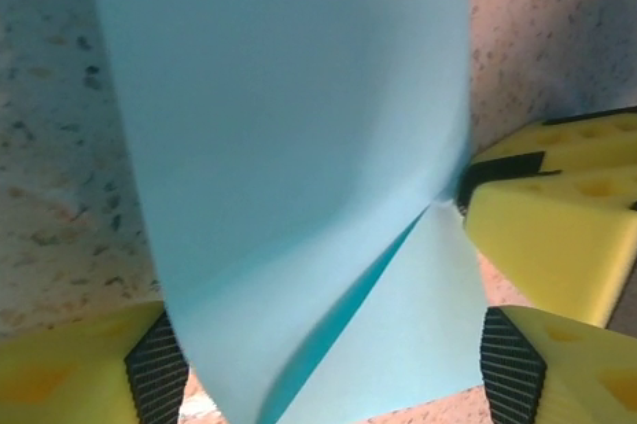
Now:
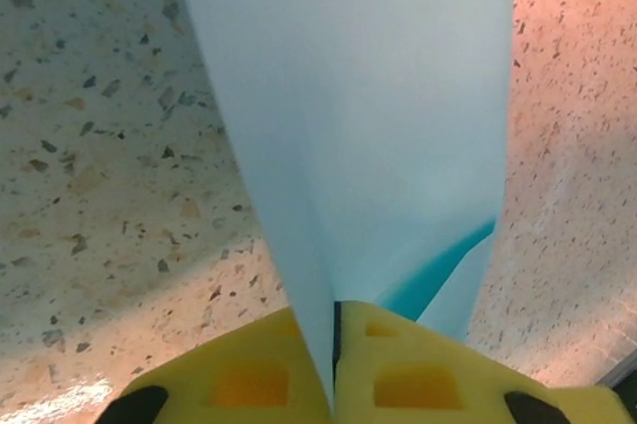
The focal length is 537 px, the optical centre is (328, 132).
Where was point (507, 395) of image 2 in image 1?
on the gripper
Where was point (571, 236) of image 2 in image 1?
hidden
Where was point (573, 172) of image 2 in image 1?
hidden
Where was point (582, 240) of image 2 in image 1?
hidden
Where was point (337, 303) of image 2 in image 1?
on the gripper
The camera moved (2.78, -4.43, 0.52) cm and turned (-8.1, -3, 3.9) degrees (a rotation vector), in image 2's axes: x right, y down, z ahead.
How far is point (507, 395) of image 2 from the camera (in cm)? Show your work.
Match in image 1: it moves with the camera, so can't triangulate
Depth by eye ≈ 6.2 cm
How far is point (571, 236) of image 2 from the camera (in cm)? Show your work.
Match in image 1: hidden, so can't triangulate
Depth by eye ≈ 22.8 cm
